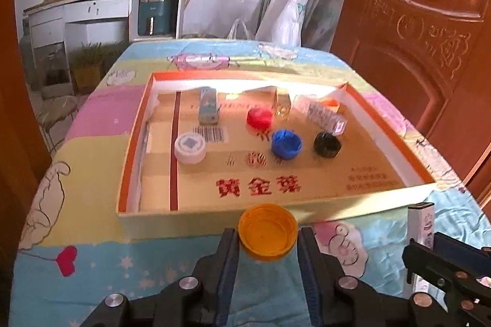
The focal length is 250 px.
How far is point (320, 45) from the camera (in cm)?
146.7
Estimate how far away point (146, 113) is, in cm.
24.8
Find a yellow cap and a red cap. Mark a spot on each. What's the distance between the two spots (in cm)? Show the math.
Yellow cap: pixel (268, 228), depth ≈ 12.7 cm
Red cap: pixel (259, 118), depth ≈ 27.2 cm
Offset across the image ≈ 8.8 cm
Depth offset = 27.2 - 12.7 = 14.5 cm
Straight-line distance = √(offset across the image² + depth offset²) = √(8.8² + 14.5²) = 17.0 cm
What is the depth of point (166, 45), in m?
0.48
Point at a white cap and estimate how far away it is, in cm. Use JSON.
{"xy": [191, 144], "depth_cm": 21.9}
